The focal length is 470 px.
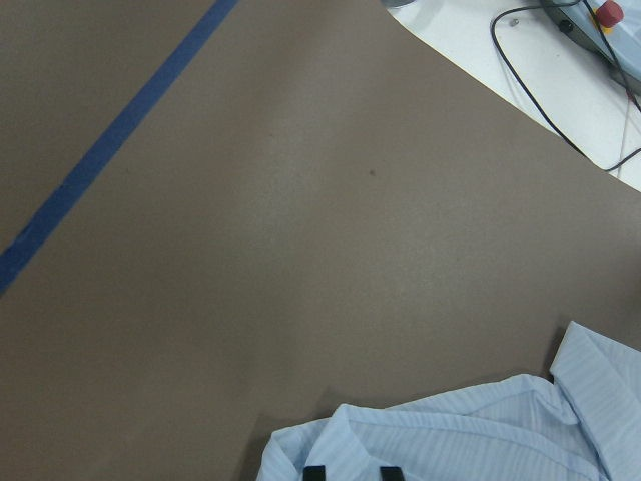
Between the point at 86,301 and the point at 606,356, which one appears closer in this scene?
the point at 86,301

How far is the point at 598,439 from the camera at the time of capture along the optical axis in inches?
10.63

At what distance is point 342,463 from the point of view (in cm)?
20.2

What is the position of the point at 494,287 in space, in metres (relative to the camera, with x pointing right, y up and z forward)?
(0.103, -0.026, 0.277)

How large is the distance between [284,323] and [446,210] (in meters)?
0.124

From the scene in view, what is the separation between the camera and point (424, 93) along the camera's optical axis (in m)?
0.305

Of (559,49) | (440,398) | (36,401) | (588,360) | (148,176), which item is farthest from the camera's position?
(559,49)

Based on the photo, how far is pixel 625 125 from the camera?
562mm

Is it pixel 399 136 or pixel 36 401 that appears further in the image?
pixel 399 136

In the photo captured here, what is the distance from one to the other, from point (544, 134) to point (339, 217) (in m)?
0.185

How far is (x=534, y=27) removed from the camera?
556 mm

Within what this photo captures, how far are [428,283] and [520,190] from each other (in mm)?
104

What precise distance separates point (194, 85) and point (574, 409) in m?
0.281

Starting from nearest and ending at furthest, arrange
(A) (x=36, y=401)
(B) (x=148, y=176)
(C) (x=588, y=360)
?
(A) (x=36, y=401) < (B) (x=148, y=176) < (C) (x=588, y=360)

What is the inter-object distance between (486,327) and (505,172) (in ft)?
0.355

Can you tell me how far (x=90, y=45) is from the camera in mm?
230

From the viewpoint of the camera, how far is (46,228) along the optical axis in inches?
7.78

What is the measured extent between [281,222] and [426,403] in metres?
0.118

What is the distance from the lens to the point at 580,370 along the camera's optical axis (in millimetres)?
277

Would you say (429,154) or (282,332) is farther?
(429,154)

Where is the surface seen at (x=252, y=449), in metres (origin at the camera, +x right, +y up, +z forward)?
(-0.029, -0.089, 0.201)

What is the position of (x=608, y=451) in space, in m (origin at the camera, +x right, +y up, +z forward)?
(0.168, -0.121, 0.270)

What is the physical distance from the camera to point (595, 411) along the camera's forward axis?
0.897 feet
